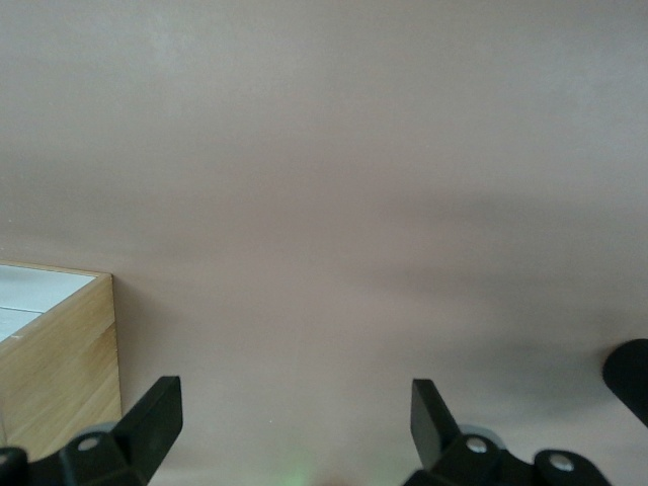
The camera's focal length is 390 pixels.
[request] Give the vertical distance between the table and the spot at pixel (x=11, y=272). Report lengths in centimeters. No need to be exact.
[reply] 3
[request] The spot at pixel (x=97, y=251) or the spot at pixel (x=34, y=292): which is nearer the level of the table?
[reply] spot at pixel (x=97, y=251)
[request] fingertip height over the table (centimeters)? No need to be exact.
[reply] 35
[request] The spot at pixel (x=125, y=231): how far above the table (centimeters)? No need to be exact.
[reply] 0
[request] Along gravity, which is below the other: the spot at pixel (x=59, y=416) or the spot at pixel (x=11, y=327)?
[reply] spot at pixel (x=59, y=416)
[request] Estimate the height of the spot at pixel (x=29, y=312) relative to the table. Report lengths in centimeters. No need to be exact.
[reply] 12
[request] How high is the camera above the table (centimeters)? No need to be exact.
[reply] 49
